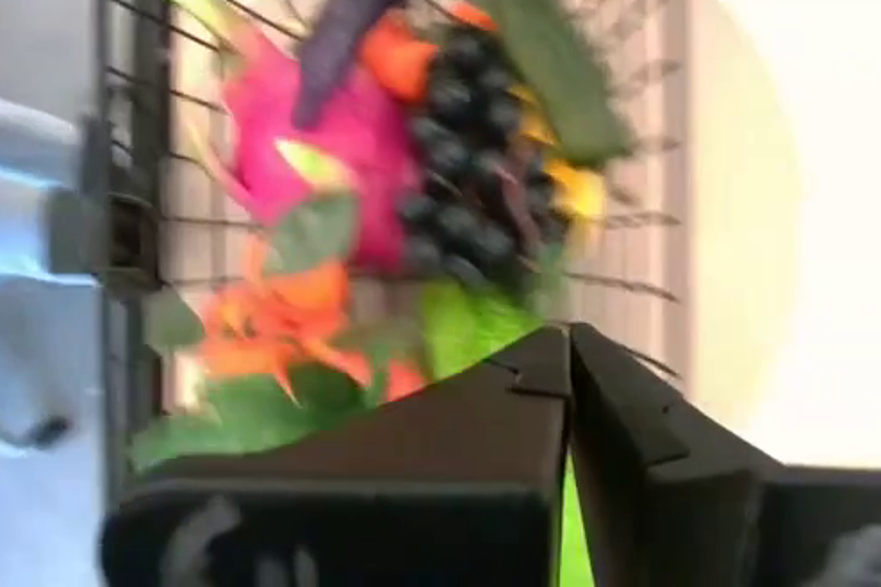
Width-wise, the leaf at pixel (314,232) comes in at 33 mm.
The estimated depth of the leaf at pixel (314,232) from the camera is 222 mm.
